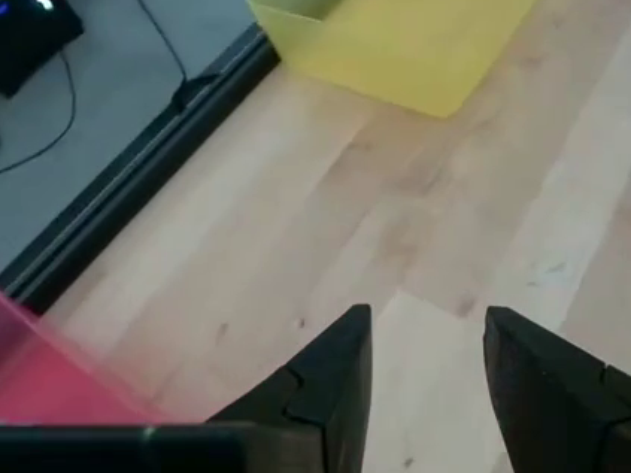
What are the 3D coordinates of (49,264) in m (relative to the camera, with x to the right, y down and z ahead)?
(-0.180, 0.020, 0.357)

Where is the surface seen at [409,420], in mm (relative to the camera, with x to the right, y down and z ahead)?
(51, 98, 254)

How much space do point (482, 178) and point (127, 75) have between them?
1.952 m

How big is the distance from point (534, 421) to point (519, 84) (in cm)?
33.5

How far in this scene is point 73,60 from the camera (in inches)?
83.80

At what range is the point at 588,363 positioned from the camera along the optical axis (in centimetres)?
7.1

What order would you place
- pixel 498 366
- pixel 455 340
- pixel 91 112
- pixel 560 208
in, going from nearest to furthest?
pixel 498 366 → pixel 455 340 → pixel 560 208 → pixel 91 112

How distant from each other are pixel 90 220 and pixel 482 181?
0.281 m

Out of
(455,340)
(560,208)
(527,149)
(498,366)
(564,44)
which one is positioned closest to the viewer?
(498,366)

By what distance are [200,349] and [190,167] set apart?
154 mm

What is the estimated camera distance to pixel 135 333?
0.332 meters

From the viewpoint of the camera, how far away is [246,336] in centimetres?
30.8

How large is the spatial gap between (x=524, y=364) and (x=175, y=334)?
0.278 meters

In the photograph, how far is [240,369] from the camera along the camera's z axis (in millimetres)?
298

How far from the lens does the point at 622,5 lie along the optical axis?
1.199 feet

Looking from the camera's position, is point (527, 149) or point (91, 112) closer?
point (527, 149)

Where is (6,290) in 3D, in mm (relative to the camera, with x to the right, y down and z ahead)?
(-202, 36, 347)

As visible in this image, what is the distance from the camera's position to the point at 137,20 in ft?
7.135

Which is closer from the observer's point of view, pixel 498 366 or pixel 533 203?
pixel 498 366

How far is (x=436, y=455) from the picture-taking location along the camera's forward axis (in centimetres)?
24.2

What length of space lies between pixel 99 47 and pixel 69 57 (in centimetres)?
13.0

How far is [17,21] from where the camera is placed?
2.047 metres

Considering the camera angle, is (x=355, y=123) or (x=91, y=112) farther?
(x=91, y=112)
